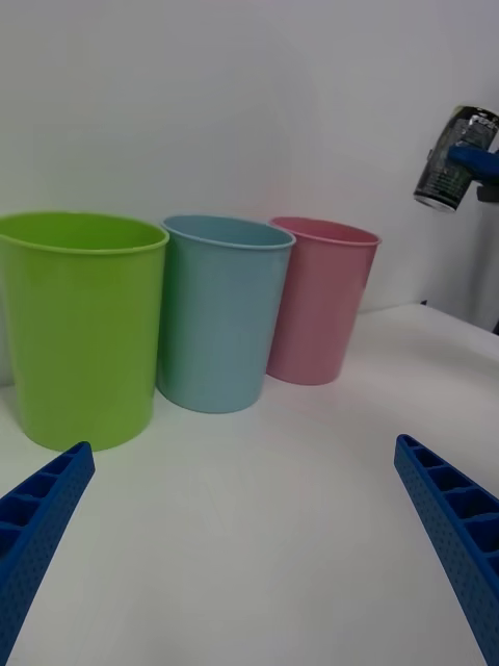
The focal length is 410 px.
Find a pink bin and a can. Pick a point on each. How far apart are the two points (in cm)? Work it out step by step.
Pink bin: at (317, 303), depth ≈ 56.2 cm
Can: at (448, 162), depth ≈ 44.0 cm
Difference across the image ≈ 18.8 cm
Depth difference = 56.2 - 44.0 = 12.2 cm
Total distance = √(difference across the image² + depth difference²) = √(18.8² + 12.2²) = 22.4 cm
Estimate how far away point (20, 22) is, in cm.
39.3
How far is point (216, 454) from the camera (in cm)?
45.7
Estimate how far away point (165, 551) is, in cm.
34.2
